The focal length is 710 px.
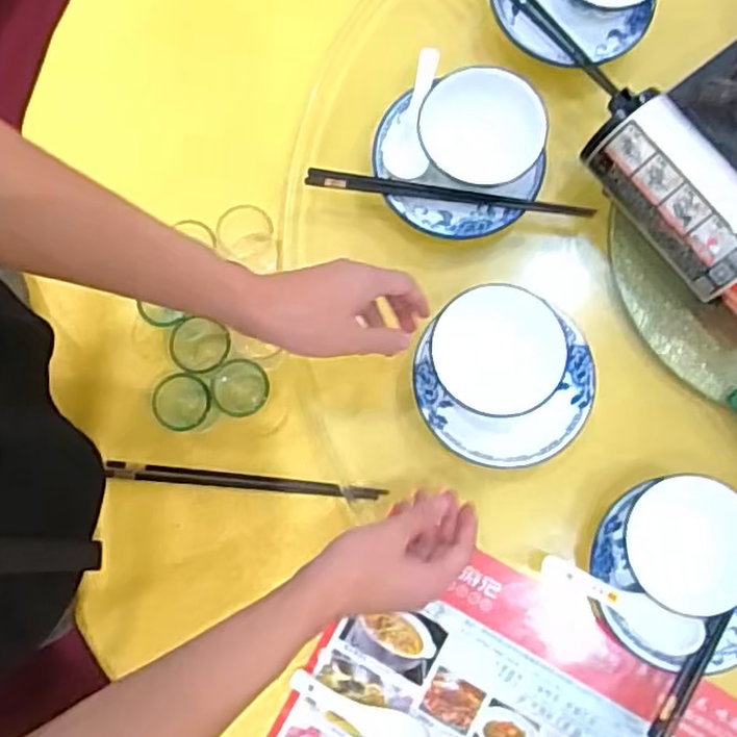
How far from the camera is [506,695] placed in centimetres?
63.4

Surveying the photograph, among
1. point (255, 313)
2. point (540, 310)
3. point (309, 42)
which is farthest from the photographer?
point (309, 42)

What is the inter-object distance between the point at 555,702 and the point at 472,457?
0.762 feet

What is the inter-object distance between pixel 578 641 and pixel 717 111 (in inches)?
19.42

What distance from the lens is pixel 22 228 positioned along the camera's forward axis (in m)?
0.392

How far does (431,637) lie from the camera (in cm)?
64.7

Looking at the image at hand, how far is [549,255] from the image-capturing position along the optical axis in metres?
0.700

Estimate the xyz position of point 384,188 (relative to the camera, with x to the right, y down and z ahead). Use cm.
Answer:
(1.5, -16.9, 66.4)

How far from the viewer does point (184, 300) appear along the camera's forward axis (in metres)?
0.466

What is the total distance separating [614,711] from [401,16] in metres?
0.719

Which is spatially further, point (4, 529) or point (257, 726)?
point (257, 726)

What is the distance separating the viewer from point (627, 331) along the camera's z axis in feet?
2.251

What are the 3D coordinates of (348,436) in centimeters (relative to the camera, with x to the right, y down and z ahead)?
(-1.9, 6.5, 67.5)

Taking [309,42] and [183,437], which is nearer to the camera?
[183,437]

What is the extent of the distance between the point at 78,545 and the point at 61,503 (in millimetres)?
41

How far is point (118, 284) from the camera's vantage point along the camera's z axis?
1.461 feet

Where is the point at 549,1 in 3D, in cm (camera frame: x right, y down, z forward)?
(18.0, -36.6, 70.3)

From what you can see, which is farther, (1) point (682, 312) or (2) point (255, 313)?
(1) point (682, 312)

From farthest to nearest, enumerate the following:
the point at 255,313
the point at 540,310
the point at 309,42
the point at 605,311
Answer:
the point at 309,42 > the point at 605,311 > the point at 540,310 > the point at 255,313

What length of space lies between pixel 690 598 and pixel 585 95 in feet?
1.642

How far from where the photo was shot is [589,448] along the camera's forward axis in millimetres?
678

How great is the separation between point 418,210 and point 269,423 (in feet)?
0.815

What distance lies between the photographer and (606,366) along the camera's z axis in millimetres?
686
